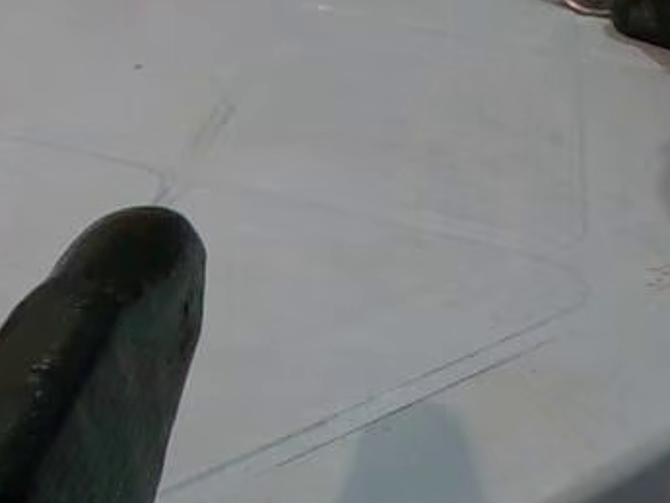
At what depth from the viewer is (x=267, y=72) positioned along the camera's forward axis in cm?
26.8

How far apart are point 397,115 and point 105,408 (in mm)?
184

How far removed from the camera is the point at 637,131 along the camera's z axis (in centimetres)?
23.0

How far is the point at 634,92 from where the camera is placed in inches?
9.74

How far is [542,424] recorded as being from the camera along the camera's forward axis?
0.497 ft

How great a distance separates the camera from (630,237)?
193 mm

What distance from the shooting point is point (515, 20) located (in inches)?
11.54

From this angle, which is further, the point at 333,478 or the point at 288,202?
the point at 288,202

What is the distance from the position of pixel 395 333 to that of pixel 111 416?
0.10 m

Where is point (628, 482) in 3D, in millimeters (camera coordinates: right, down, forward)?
(54, 43, 144)

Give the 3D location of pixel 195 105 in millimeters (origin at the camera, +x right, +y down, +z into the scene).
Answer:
(-44, -46, 252)

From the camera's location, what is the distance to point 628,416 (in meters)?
0.15

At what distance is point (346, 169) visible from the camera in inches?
8.71

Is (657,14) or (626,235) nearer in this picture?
(626,235)

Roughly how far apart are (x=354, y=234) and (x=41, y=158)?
9.7 centimetres

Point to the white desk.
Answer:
[166,43]

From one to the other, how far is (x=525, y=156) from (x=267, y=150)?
0.244ft

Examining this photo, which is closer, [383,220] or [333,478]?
[333,478]
